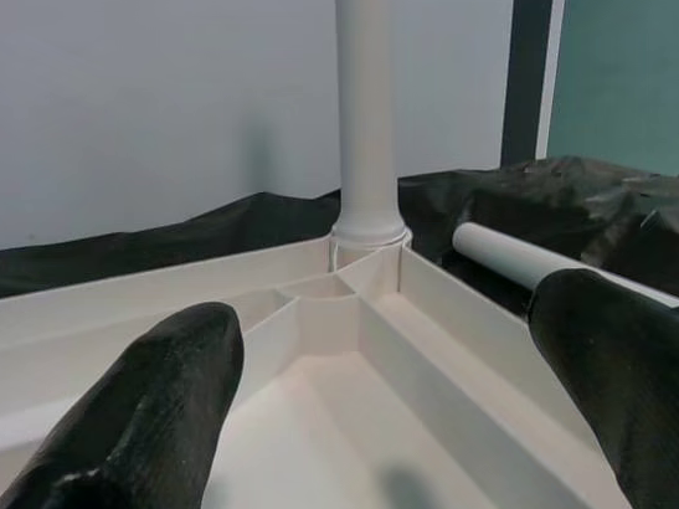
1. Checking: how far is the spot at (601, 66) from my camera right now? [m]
Estimated at 0.796 m.
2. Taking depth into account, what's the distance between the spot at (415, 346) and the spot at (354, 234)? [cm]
Looks like 13.4 cm.
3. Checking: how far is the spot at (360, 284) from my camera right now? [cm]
I'd say 31.1 cm.
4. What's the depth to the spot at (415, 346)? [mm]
That's 226 mm.
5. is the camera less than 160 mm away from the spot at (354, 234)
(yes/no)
no
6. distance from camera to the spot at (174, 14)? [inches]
It's roughly 19.7 in from the lens.
